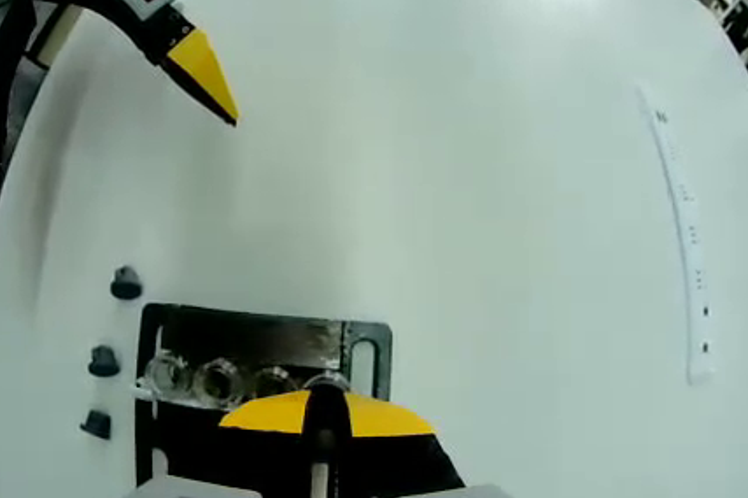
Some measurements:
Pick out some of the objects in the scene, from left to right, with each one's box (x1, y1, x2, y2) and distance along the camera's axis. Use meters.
black rubber stopper: [81, 410, 112, 440], 0.162 m
black rubber stopper: [88, 345, 121, 377], 0.171 m
black rubber stopper: [110, 267, 144, 300], 0.186 m

